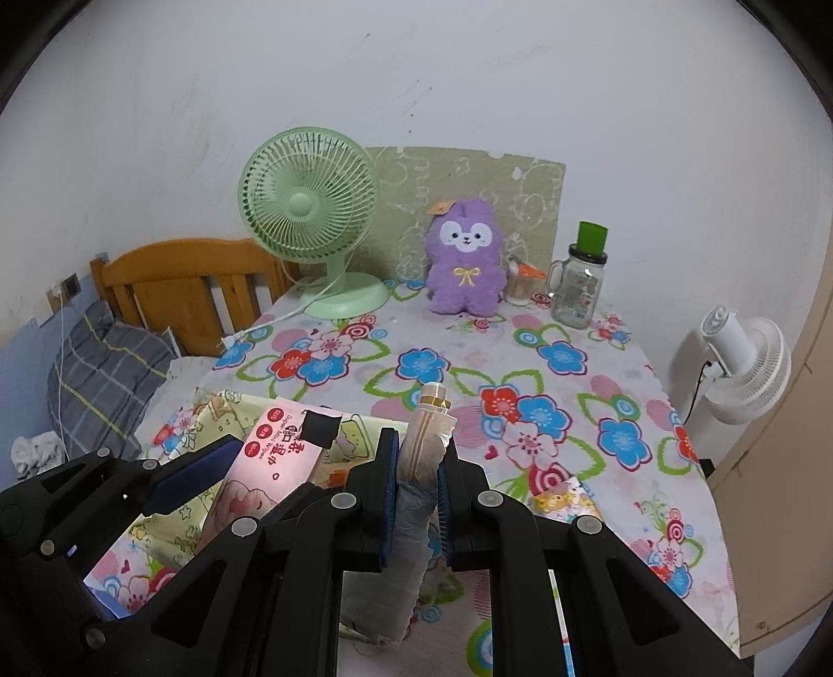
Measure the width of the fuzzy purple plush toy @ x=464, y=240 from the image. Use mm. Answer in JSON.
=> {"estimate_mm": 127}
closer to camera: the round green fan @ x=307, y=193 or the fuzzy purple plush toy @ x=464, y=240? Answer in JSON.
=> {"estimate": "round green fan"}
